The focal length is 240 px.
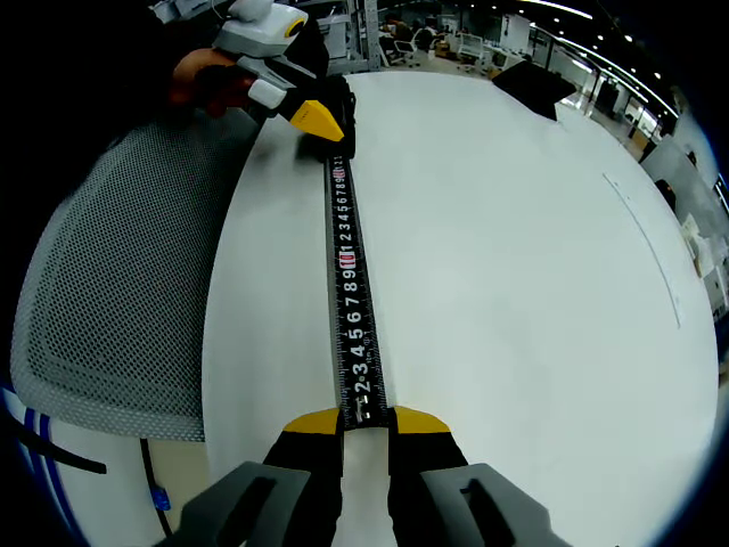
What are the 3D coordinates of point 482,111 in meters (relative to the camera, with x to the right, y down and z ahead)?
(0.196, -0.302, 0.292)

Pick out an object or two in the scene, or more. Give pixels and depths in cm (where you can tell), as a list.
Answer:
- case [347,133]: 20.1 cm
- blade [347,275]: 13.8 cm
- grey mesh chair [115,286]

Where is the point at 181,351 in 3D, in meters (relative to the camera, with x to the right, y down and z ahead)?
(-0.145, 0.049, 0.144)

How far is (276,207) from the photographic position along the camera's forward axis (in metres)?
0.20

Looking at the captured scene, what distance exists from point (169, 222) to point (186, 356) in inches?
4.86

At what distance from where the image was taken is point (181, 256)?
169 millimetres

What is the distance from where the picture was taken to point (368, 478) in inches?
4.17

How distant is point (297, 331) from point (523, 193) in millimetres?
245

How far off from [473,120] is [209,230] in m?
0.38

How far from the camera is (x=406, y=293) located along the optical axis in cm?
15.5

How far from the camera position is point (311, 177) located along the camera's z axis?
0.21 m

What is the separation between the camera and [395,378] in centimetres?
13.2

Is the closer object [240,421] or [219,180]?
[240,421]

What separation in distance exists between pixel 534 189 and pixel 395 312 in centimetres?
21.2

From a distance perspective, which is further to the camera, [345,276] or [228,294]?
[228,294]

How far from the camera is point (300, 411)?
12.5 centimetres

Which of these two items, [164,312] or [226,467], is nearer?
[226,467]

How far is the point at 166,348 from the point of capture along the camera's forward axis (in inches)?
5.20
